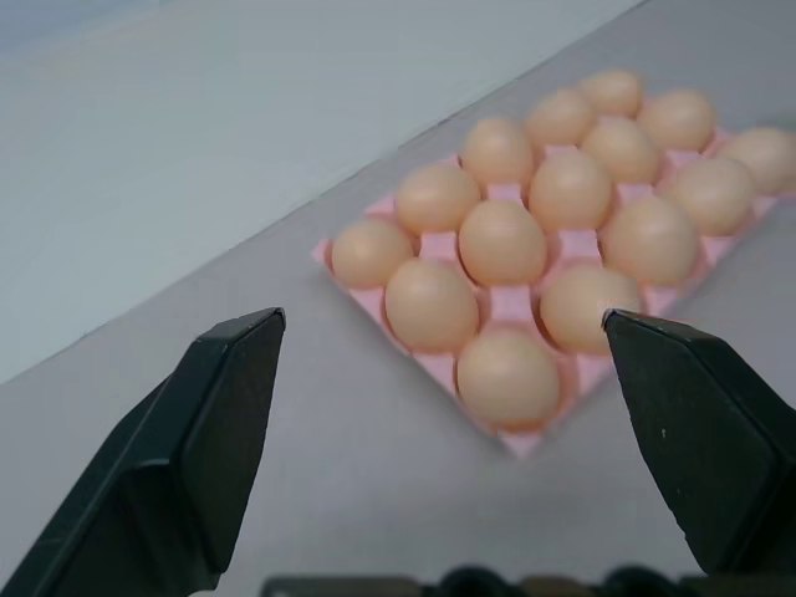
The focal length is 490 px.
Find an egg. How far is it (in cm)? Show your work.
Pixel: (429, 299)
Edge pixels: (384, 305), (476, 305)
Apparent size = 476 - 384 = 92 px
True size ≈ 3.8 cm
Distance from the camera = focal length · true size / apparent size = 490 · 3.8 / 92 = 20.2 cm
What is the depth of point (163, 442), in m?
0.06
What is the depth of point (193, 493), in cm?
6.2
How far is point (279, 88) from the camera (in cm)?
36.6
